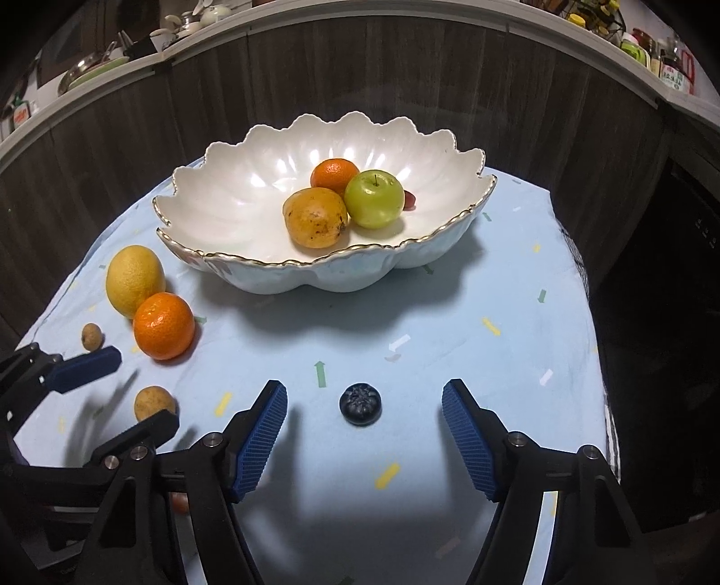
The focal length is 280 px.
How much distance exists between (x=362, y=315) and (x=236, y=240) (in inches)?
5.30

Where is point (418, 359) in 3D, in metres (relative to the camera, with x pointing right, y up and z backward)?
(0.031, -0.028, -0.156)

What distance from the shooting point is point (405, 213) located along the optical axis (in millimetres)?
242

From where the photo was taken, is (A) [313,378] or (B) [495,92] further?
(B) [495,92]

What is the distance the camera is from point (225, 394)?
0.461ft

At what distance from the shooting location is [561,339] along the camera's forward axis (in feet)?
0.51

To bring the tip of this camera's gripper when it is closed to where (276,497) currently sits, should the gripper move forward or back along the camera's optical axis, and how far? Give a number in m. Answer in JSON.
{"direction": "back", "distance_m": 0.022}

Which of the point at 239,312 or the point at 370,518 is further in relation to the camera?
the point at 239,312

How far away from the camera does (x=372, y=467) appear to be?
0.12 metres

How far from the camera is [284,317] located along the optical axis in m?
0.18

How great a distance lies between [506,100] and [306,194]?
1.600 ft

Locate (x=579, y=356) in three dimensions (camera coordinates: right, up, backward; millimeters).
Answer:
(147, -31, -146)

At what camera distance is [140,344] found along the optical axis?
135 mm

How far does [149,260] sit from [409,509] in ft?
0.75

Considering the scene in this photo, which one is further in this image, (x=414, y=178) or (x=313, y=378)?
(x=414, y=178)

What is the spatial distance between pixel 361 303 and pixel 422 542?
0.15 meters

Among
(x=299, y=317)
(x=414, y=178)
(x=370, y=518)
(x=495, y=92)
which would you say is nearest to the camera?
(x=370, y=518)

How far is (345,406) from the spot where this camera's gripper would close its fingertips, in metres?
0.01

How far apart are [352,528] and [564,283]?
22.9cm

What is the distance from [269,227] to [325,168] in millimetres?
73

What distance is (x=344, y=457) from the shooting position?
122 mm

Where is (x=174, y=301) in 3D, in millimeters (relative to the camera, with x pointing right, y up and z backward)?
(-120, 6, -146)

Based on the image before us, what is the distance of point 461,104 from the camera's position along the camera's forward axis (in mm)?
418

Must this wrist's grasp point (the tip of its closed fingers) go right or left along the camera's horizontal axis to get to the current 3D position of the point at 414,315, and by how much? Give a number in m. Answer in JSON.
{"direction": "right", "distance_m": 0.031}

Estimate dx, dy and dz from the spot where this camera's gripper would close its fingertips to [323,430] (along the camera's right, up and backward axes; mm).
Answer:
(-22, -24, -2)

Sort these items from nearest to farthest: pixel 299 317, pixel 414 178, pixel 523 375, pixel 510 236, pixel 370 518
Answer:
pixel 370 518 < pixel 523 375 < pixel 299 317 < pixel 510 236 < pixel 414 178

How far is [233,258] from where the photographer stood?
11.4 centimetres
